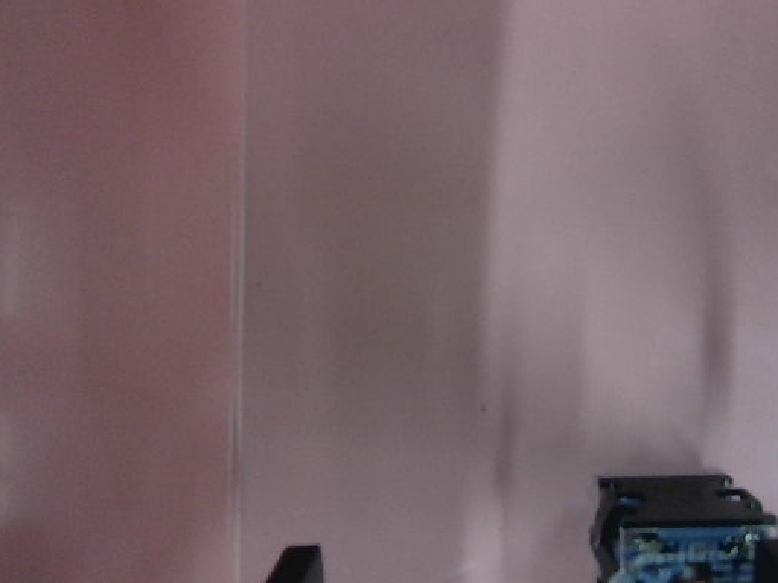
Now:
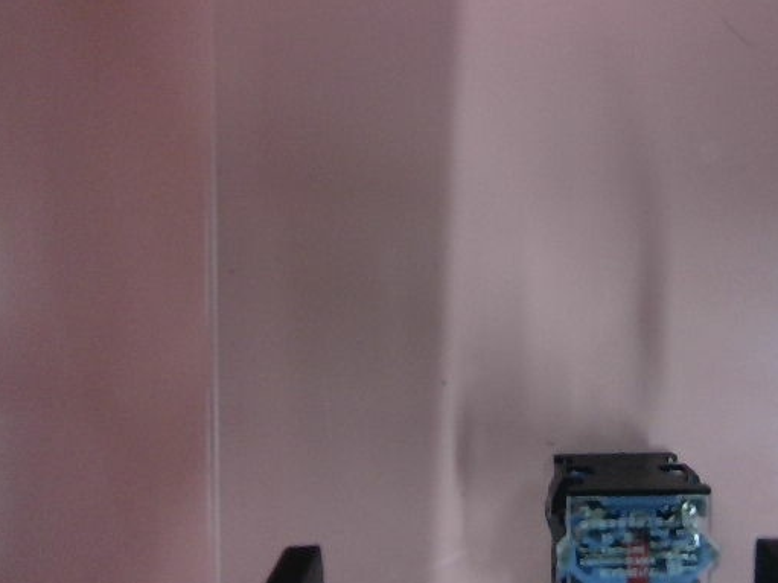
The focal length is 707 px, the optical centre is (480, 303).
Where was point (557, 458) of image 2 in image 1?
[603, 482]
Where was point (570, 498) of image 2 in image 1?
[623, 530]
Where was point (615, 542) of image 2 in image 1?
[674, 578]
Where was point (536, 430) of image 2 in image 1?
[581, 450]
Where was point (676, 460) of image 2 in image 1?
[733, 484]
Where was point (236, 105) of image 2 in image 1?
[264, 100]
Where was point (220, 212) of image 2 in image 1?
[244, 214]
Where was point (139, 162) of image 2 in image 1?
[161, 160]
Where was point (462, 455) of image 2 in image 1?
[501, 477]
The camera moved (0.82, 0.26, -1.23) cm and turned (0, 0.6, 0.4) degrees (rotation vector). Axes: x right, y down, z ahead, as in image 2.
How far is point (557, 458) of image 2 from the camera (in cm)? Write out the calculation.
In image 1: (603, 482)
Lens distortion: small
Corrected for the turn = (603, 482) rotated by (0, -0.6, -0.4) degrees = (597, 481)
Parallax in x = 597 - 557 = 40 px
Pixels from centre = 597 - 480 = 117 px
Depth = (focal length · move right - pixels from centre · move ahead) / parallax = (707 · 0.82 - 117 · (-1.23)) / 40 = (579.74 - (-143.91)) / 40 = 723.65 / 40 = 18.1 cm
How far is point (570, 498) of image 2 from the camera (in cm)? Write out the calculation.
In image 1: (623, 530)
Lens distortion: small
Corrected for the turn = (623, 530) rotated by (0, -0.6, -0.4) degrees = (617, 529)
Parallax in x = 617 - 570 = 47 px
Pixels from centre = 617 - 480 = 137 px
Depth = (focal length · move right - pixels from centre · move ahead) / parallax = (707 · 0.82 - 137 · (-1.23)) / 47 = (579.74 - (-168.51)) / 47 = 748.25 / 47 = 15.9 cm
